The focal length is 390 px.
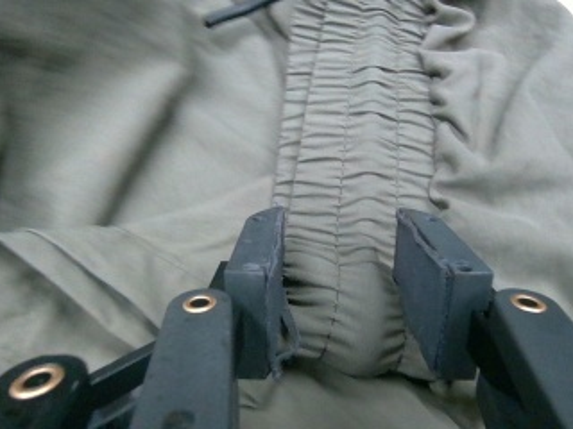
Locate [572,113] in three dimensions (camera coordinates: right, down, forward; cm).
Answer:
(10.0, -3.6, 13.1)

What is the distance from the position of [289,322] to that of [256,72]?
0.109 m

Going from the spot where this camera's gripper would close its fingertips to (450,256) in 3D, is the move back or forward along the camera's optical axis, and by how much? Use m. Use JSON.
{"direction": "back", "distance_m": 0.041}

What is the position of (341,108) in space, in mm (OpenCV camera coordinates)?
(19, -36, 130)

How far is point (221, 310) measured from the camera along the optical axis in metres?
0.066

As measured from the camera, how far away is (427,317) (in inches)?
2.92

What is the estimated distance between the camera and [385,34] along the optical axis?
6.37 inches

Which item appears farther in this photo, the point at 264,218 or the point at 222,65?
the point at 222,65

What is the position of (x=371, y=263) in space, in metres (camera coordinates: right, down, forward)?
(0.021, 0.012, 0.096)

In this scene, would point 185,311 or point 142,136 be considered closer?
point 185,311

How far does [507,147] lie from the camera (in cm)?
11.2

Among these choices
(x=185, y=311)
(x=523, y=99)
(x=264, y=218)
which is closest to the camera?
(x=185, y=311)

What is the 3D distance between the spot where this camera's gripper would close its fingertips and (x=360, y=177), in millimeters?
18

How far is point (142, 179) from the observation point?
0.127m

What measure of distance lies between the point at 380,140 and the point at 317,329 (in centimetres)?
6.1

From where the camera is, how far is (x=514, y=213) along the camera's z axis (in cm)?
10.1

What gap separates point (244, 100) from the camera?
15.0cm

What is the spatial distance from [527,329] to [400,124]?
8.2cm

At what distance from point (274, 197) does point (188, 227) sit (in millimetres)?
26

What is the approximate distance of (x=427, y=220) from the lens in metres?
0.088

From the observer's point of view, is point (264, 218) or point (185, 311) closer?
point (185, 311)

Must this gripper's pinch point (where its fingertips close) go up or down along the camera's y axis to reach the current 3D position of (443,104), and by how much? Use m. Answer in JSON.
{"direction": "up", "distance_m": 0.044}

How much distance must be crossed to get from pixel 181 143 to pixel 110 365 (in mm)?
89

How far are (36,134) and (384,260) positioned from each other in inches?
4.86

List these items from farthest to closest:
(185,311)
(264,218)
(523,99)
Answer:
(523,99) → (264,218) → (185,311)

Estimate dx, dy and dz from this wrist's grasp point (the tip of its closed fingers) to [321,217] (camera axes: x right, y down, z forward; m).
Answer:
(-0.006, -0.006, -0.009)

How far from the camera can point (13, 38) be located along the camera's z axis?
0.154m
